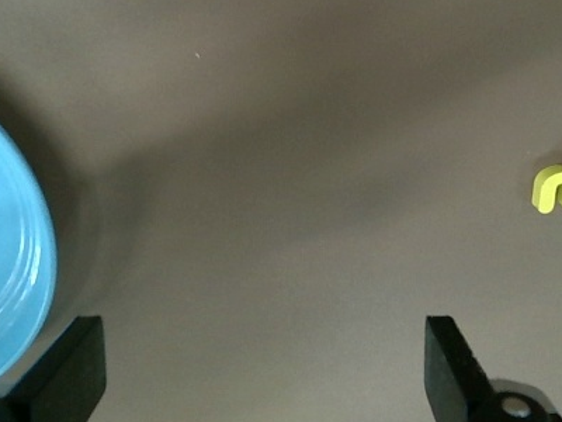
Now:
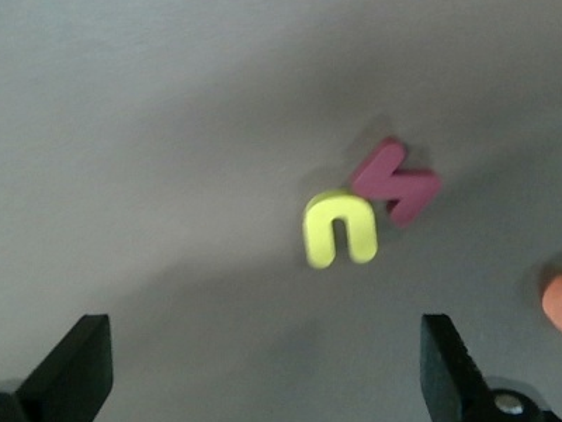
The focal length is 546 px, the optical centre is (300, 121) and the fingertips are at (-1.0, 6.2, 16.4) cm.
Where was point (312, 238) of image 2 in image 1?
[543, 195]
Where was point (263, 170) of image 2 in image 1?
[517, 153]
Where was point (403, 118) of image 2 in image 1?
out of view
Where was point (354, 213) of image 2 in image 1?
out of view
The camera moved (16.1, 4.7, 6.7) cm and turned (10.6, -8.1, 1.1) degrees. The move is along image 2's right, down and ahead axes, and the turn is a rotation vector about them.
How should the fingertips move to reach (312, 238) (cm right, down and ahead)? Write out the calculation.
In image 1: (543, 195)
Lens distortion: small
Corrected for the turn = (543, 195) rotated by (-10.6, 8.1, -1.1) degrees = (659, 306)
Disparity in x = 659 - 312 = 347 px
Pixels from centre = 659 - 300 = 359 px
Depth = (focal length · move right - pixels from centre · move ahead) / disparity = (546 · 16.1 - 359 · 6.7) / 347 = (8790.6 - 2405.3) / 347 = 6385.3 / 347 = 18.4 cm
Right of the camera = (x - centre x) · depth / focal length = (312 - 300) · 18.4 / 546 = 0.4 cm
Down from the camera = (y - centre y) · depth / focal length = (238 - 121) · 18.4 / 546 = 3.9 cm
Offset = (right, down, depth) - fingertips = (0.4, 3.9, 18.4) - (-1.0, 6.2, 16.4) = (1.4, -2.3, 2.0) cm
Would the fingertips close on that exact spot? no
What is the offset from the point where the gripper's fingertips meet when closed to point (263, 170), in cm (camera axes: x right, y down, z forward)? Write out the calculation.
In image 1: (517, 153)
Lens distortion: small
Corrected for the turn = (517, 153) rotated by (-10.6, 8.1, -1.1) degrees = (622, 258)
Disparity in x = 622 - 263 = 359 px
Pixels from centre = 622 - 300 = 322 px
Depth = (focal length · move right - pixels from centre · move ahead) / disparity = (546 · 16.1 - 322 · 6.7) / 359 = (8790.6 - 2157.4) / 359 = 6633.2 / 359 = 18.5 cm
Right of the camera = (x - centre x) · depth / focal length = (263 - 300) · 18.5 / 546 = -1.3 cm
Down from the camera = (y - centre y) · depth / focal length = (170 - 121) · 18.5 / 546 = 1.7 cm
Offset = (right, down, depth) - fingertips = (-1.3, 1.7, 18.5) - (-1.0, 6.2, 16.4) = (-0.3, -4.5, 2.1) cm
Would the fingertips close on that exact spot? no
